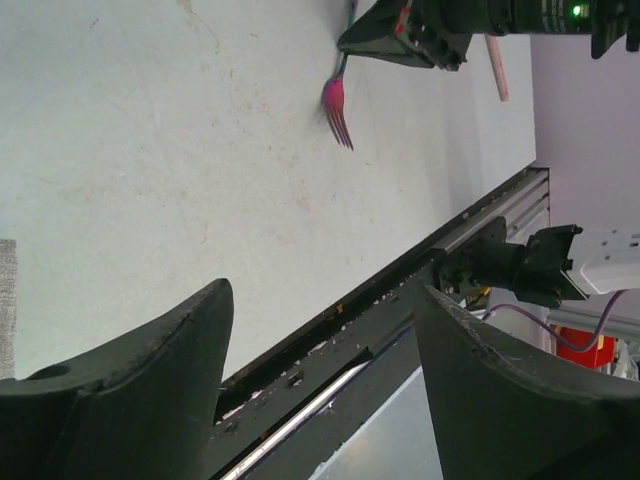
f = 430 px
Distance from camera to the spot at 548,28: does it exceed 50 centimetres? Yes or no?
No.
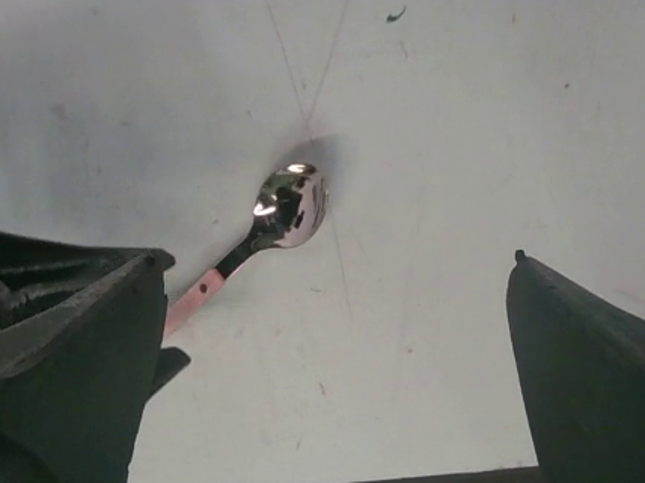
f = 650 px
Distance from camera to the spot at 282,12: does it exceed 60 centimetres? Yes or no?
No.
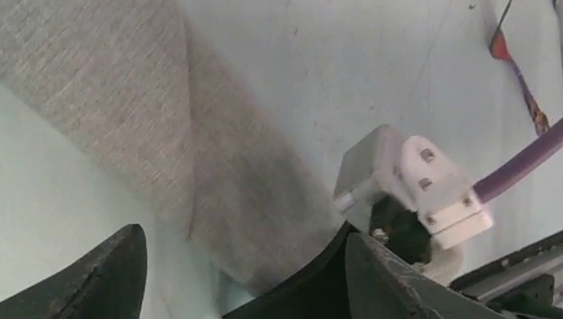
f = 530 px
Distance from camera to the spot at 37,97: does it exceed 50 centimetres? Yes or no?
No.
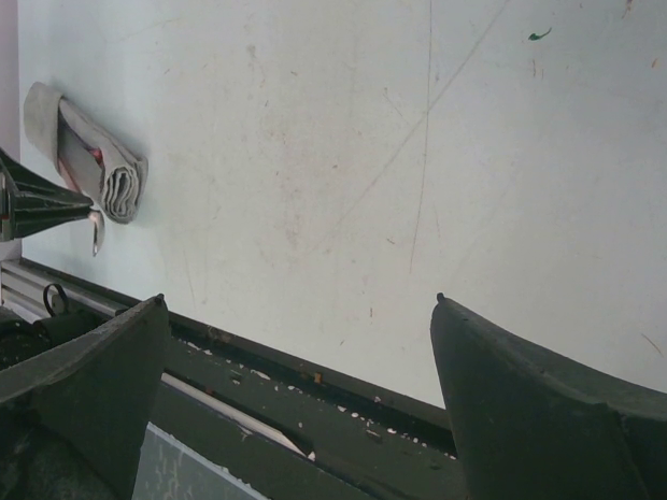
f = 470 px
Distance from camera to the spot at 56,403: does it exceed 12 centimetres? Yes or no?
No.
